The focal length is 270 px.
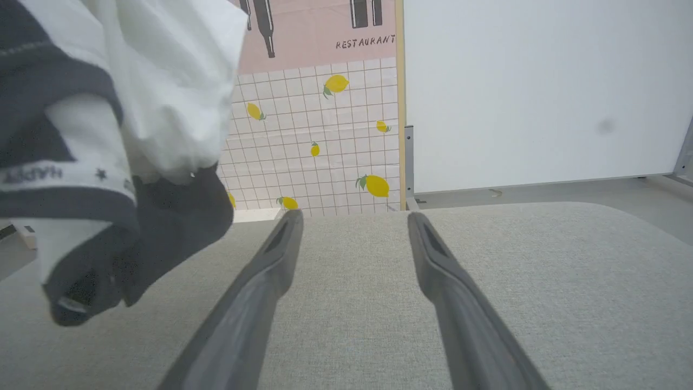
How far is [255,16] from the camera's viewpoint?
749 millimetres

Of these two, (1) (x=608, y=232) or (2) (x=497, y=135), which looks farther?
(2) (x=497, y=135)

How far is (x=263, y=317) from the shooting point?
70mm

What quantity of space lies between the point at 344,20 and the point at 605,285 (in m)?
0.817

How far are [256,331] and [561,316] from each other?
0.288m

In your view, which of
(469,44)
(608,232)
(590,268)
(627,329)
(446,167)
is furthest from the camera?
(446,167)

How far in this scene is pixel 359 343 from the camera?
0.763ft

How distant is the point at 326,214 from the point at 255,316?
37.95 inches

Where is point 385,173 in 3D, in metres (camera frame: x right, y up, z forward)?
(0.140, 0.072, 0.933)

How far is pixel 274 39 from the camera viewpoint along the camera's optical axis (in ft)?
2.594

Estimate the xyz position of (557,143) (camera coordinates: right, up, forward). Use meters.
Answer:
(0.839, 0.199, 1.028)

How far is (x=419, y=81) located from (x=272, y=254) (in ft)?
3.398

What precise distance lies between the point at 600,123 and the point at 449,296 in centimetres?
135.0

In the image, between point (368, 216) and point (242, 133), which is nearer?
point (368, 216)

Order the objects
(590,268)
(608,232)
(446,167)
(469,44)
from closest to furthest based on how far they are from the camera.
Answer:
(590,268), (608,232), (469,44), (446,167)

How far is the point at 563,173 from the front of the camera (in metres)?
1.076

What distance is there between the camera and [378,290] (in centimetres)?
28.5

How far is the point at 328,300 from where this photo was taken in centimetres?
27.9

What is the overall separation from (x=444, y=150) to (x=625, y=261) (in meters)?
0.831

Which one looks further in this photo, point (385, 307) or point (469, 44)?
point (469, 44)

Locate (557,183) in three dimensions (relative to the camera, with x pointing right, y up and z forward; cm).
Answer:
(89.2, 4.4, 109.6)

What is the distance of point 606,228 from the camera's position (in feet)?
1.163

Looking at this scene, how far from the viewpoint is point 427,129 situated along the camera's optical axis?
104.9 cm
